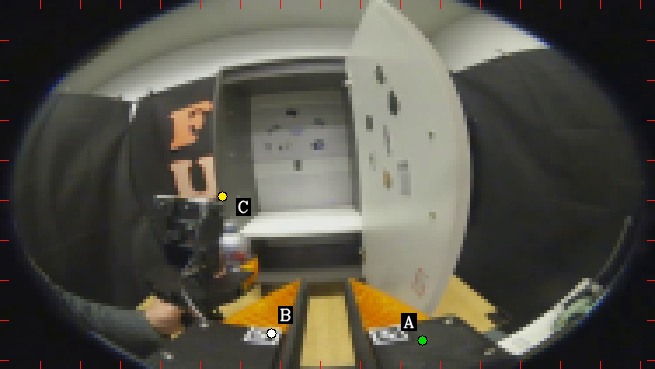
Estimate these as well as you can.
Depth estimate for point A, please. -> 4.7 centimeters.
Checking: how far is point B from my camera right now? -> 5.9 centimeters.
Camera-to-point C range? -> 49.8 centimeters.
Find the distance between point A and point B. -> 6.4 centimeters.
